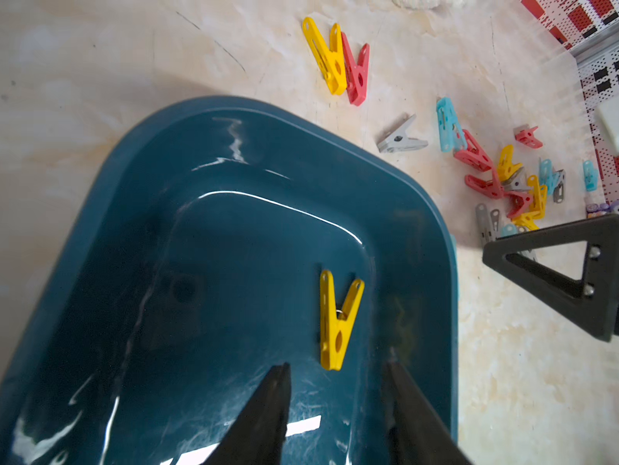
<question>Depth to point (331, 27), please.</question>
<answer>0.220 m</answer>
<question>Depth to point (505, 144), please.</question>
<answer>0.323 m</answer>
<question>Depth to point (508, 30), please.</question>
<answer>0.388 m</answer>
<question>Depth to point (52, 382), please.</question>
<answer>0.079 m</answer>
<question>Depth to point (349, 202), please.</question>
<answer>0.164 m</answer>
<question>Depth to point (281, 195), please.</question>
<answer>0.165 m</answer>
